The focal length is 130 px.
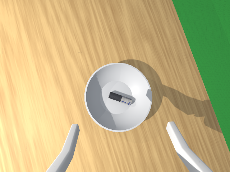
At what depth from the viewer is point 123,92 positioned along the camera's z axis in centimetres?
29.6

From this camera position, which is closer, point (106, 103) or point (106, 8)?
point (106, 103)

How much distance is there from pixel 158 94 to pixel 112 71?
125 millimetres

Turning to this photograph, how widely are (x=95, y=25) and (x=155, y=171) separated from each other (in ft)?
1.180

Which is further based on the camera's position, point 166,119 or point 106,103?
point 166,119

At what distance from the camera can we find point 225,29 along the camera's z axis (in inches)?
58.91

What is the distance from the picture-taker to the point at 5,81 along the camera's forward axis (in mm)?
255

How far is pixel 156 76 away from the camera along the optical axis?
1.058ft

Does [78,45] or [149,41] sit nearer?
[78,45]

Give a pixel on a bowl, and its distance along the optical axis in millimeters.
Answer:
(122, 85), 297 millimeters

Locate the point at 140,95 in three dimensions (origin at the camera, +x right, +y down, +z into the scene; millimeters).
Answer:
(56, 20, 291)

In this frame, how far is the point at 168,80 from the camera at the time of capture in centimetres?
32.7

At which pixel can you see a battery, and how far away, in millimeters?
(120, 98), 277 millimeters

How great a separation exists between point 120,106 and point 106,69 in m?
0.086

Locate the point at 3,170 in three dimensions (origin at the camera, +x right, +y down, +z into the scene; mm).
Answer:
(-200, 151, 234)

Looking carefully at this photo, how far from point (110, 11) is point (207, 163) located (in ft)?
1.444

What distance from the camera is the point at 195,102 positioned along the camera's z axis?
33.4 centimetres

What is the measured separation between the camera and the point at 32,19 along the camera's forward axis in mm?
284

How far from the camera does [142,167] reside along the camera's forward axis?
28.3cm
